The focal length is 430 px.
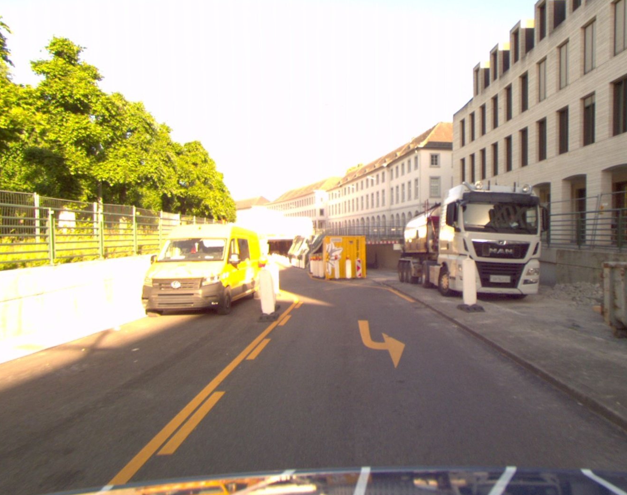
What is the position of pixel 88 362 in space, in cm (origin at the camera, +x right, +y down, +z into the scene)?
(-354, 187, 746)

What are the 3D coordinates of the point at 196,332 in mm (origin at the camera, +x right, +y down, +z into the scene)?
(-2458, 1870, 9860)

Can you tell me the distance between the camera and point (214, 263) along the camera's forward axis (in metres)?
11.7

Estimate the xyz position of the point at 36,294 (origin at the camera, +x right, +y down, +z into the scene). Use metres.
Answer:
(-5.22, 0.91, 9.05)

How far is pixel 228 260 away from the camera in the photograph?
11.9m

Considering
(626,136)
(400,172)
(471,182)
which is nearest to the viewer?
(626,136)

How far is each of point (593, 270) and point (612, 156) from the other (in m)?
10.1

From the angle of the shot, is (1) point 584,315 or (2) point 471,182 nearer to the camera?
(1) point 584,315

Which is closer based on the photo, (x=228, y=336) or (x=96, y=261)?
(x=228, y=336)

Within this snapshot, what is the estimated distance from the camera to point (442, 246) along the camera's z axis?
13575 millimetres

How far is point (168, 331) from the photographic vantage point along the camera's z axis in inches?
401

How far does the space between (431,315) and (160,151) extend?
24172mm

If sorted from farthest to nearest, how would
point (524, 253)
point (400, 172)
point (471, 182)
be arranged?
1. point (400, 172)
2. point (471, 182)
3. point (524, 253)

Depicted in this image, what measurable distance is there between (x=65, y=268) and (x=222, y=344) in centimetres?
511

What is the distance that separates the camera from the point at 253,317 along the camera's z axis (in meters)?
11.7

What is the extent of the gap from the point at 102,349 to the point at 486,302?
10.3 metres

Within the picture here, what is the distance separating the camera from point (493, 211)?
13017 millimetres

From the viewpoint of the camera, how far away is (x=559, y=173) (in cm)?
2327

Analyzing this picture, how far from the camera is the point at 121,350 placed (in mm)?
8232

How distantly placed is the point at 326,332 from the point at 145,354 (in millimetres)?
3350

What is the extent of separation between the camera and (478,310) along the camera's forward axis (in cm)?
1037

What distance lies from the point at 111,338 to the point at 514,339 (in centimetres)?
802

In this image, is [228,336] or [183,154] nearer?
[228,336]
